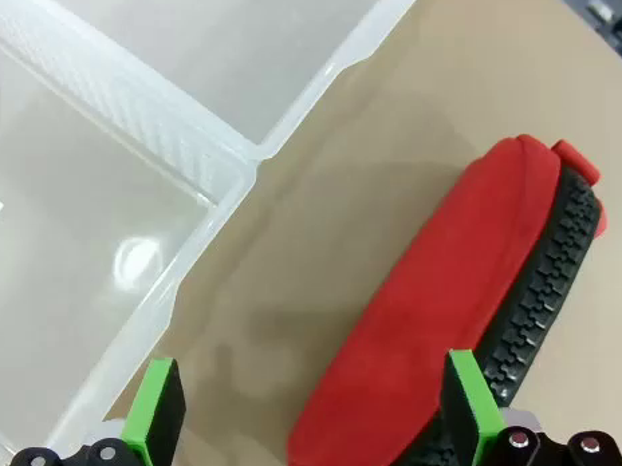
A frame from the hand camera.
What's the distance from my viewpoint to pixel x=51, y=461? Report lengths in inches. Approximately 3.4in
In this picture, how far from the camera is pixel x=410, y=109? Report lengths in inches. Approximately 11.3in
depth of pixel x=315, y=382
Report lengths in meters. Approximately 0.256m
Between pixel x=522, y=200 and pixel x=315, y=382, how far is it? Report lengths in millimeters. Approximately 142mm
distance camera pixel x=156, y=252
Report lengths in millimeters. Approximately 249mm
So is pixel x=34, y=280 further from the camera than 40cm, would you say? No
